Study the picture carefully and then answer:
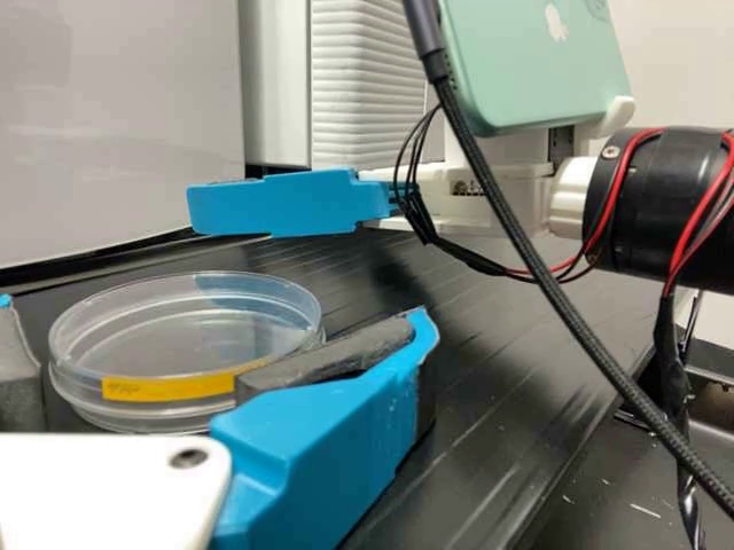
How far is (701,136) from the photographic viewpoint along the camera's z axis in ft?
0.66

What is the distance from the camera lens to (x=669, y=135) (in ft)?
0.68

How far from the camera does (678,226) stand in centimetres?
19.7

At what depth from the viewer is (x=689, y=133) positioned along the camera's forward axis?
0.20 metres

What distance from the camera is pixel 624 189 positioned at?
0.21 meters

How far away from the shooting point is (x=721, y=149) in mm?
193

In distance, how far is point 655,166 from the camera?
203 mm

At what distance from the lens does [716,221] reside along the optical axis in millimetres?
183

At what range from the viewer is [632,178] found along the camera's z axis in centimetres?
20.8
